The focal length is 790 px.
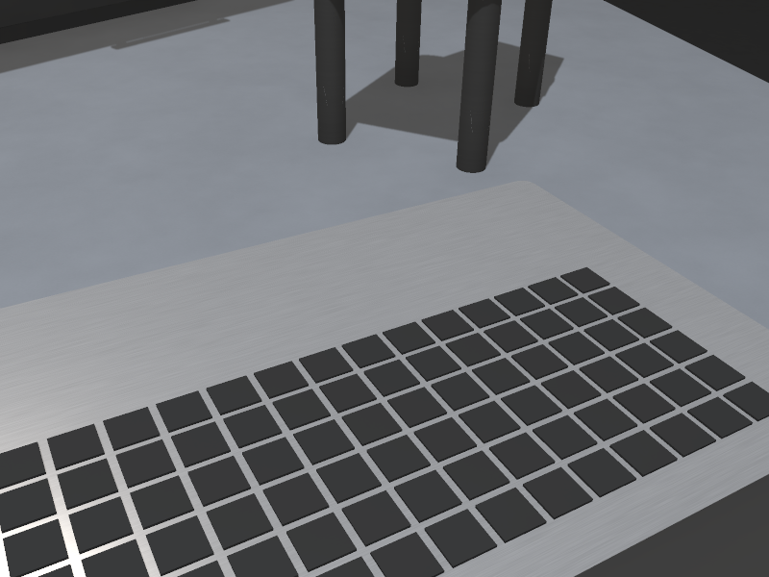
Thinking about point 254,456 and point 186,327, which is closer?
point 254,456

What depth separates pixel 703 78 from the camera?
653 mm

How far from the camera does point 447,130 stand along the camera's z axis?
54.9 centimetres

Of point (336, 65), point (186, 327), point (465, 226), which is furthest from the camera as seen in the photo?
point (336, 65)

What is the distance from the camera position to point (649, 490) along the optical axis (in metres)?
0.26

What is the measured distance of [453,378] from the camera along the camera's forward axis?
30.4 centimetres

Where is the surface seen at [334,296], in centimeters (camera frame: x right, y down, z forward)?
(-2.2, 0.4, 35.1)

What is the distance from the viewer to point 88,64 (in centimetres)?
65.5

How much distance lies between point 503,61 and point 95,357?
485 millimetres

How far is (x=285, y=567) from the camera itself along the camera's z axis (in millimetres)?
230

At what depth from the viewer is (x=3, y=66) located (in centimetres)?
64.7

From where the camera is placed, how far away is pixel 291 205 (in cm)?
45.0

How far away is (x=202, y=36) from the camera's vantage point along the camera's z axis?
73.1 centimetres

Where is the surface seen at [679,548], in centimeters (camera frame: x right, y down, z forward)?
(5.8, 5.1, 15.6)

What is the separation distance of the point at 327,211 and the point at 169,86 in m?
0.24

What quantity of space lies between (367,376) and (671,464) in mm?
113

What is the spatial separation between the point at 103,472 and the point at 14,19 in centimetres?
57.0

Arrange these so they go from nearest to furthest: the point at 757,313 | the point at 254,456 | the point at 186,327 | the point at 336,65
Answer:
the point at 254,456 → the point at 186,327 → the point at 757,313 → the point at 336,65

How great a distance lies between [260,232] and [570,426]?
21.0 cm

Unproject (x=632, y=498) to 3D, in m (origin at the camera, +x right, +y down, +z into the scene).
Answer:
(0.080, 0.068, 0.256)

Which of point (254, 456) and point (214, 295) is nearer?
point (254, 456)

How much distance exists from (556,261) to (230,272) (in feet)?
0.51
